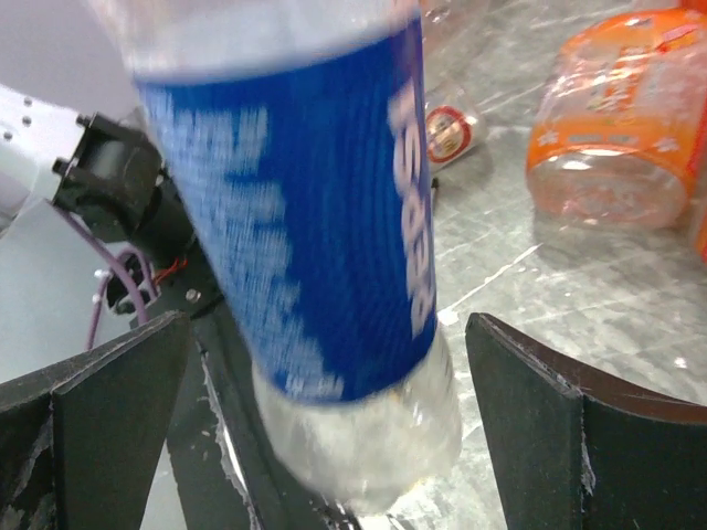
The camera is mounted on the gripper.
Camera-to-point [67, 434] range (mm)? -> 85 millimetres.
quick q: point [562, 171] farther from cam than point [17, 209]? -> Nope.
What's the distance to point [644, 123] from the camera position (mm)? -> 287 millimetres.
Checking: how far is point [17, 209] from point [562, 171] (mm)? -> 714 millimetres.
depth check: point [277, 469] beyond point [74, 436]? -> Yep.
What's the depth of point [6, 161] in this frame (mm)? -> 358 millimetres.
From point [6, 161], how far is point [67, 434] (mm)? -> 363 millimetres.
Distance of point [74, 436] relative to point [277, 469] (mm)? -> 288 millimetres.
